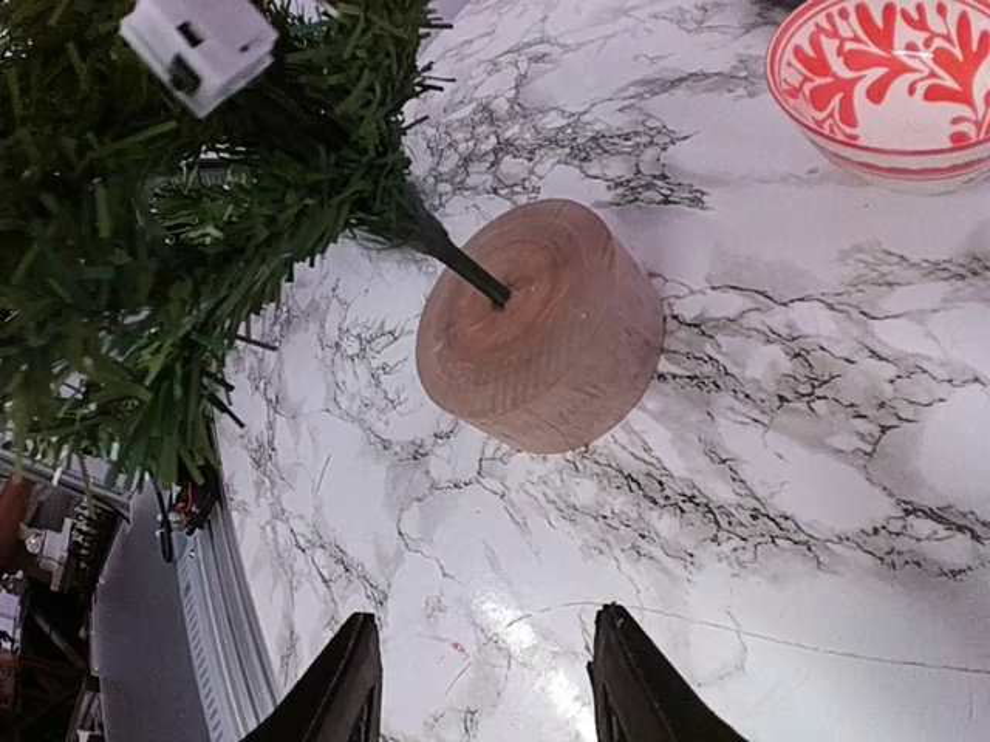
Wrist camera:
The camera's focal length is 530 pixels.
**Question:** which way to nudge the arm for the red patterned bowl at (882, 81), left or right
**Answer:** right

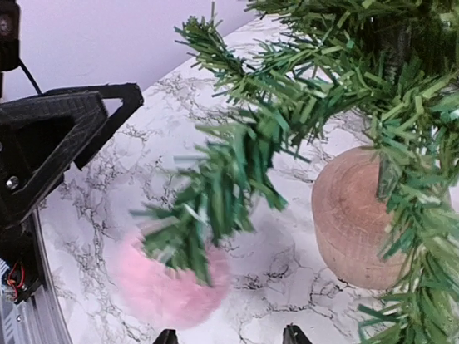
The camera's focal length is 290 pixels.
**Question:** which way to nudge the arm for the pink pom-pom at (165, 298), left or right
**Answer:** left

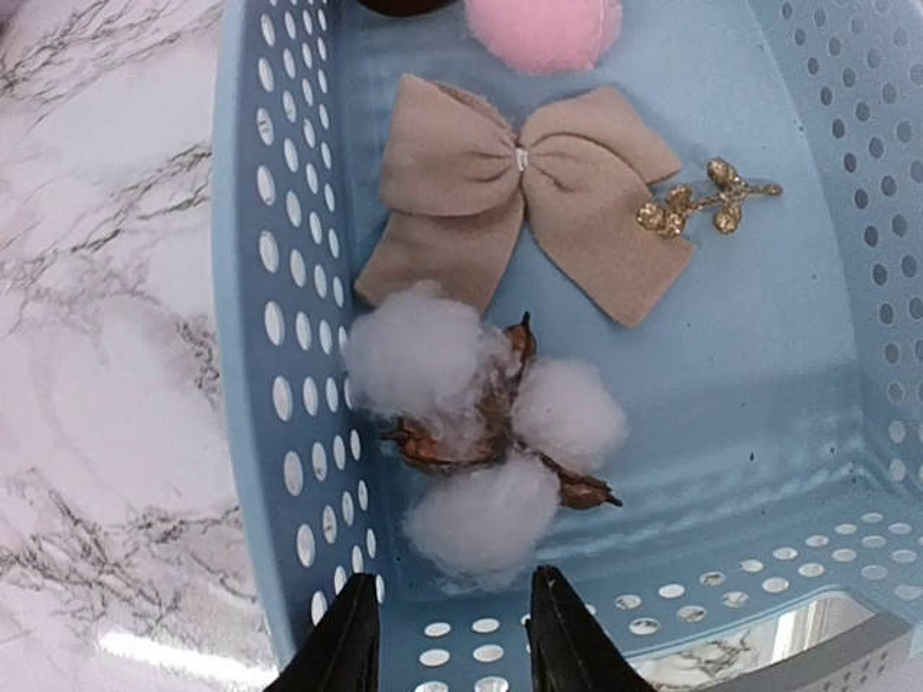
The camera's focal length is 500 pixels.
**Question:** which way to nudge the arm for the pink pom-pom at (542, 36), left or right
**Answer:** right

